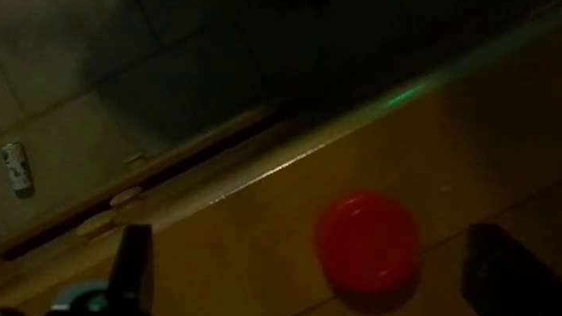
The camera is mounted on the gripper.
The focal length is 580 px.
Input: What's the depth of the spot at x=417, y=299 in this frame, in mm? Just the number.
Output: 346
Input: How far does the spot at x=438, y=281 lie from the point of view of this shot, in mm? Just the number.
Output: 346
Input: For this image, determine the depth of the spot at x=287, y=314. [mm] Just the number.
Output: 335
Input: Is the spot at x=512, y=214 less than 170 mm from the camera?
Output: No
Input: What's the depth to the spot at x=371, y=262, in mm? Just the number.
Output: 321
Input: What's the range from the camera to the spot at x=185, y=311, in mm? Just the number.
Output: 325
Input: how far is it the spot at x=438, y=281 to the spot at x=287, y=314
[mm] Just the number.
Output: 88
